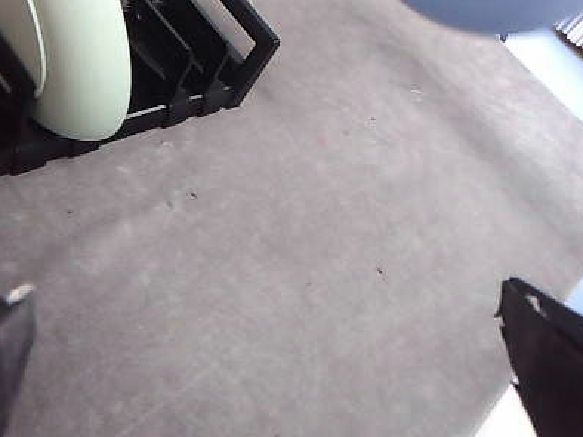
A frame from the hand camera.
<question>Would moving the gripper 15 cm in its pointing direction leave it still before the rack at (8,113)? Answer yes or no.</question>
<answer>yes</answer>
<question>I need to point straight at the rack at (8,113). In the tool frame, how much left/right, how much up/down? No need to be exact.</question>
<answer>It's 16 cm to the left and 6 cm down.</answer>
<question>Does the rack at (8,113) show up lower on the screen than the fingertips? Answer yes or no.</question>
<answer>No.</answer>
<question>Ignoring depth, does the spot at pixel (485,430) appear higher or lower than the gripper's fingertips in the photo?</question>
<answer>The spot at pixel (485,430) is lower in the photo.</answer>
